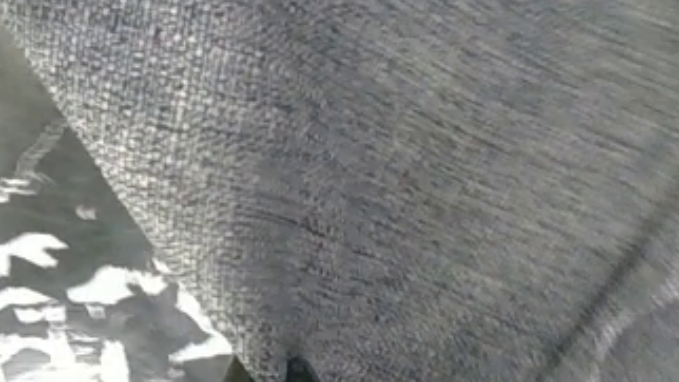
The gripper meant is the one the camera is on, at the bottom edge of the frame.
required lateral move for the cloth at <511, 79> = right
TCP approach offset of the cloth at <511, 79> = 3.0 centimetres
